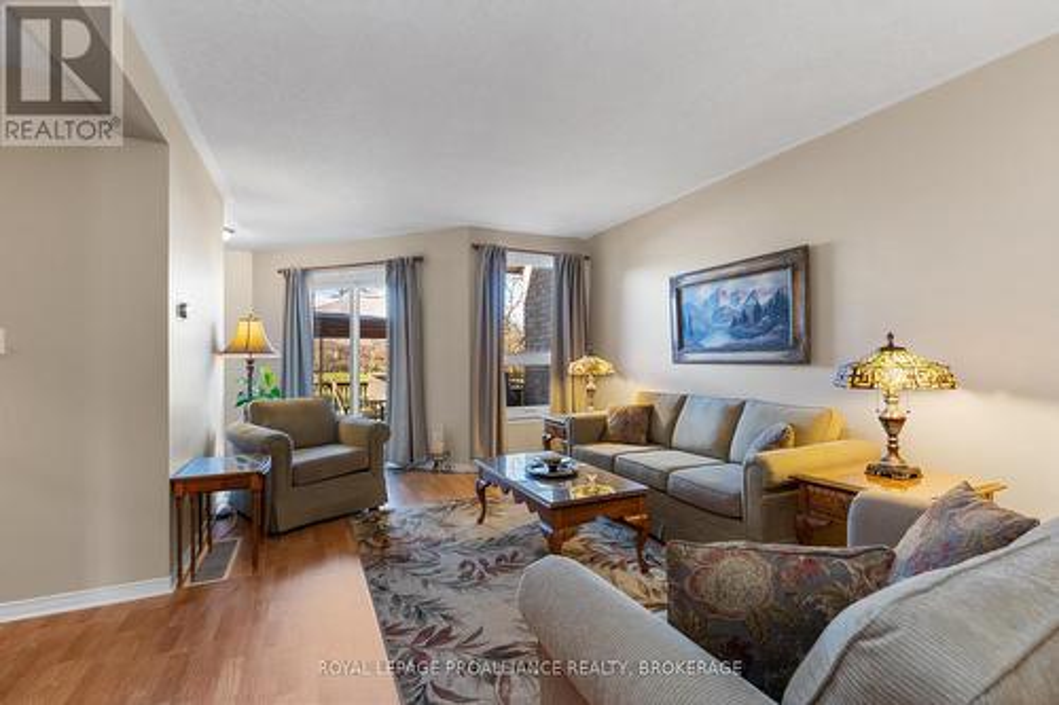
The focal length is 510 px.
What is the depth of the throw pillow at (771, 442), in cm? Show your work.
Opposite edges: (746, 449), (795, 434)
Actual size ~ 27.8 cm
Size in the image = sqrt((795 - 746)**2 + (449 - 434)**2) = 51 px
Depth = focal length * actual size / size in the image = 510 * 27.8 / 51 = 278.0 cm
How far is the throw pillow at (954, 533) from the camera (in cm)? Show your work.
Opposite edges: (889, 577), (1038, 522)
Actual size ~ 31.4 cm
Size in the image = sqrt((1038 - 889)**2 + (577 - 522)**2) = 159 px
Depth = focal length * actual size / size in the image = 510 * 31.4 / 159 = 100.7 cm
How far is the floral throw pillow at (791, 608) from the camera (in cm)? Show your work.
Opposite edges: (666, 583), (887, 583)
Actual size ~ 38.2 cm
Size in the image = 887 - 666 = 221 px
Depth = focal length * actual size / size in the image = 510 * 38.2 / 221 = 88.2 cm
